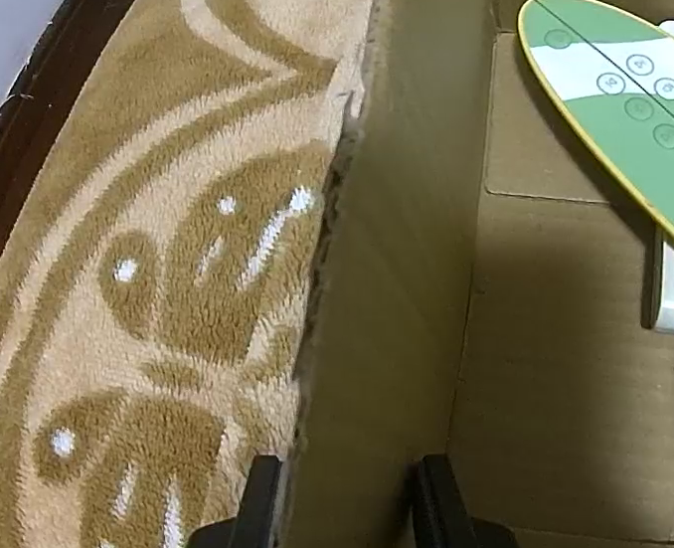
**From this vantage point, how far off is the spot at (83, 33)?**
106.8 cm.

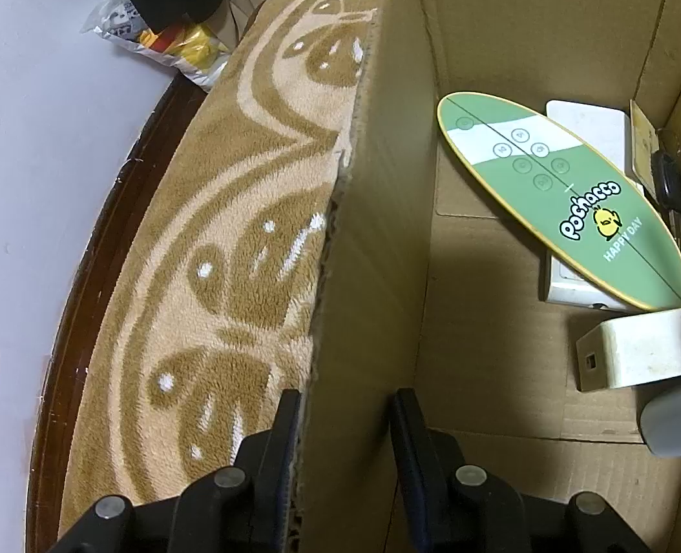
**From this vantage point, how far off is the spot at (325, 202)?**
23.2 cm.

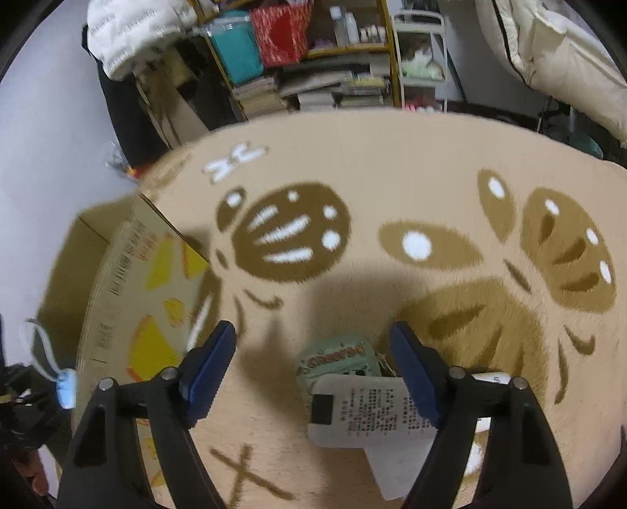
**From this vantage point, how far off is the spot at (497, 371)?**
12.2 cm.

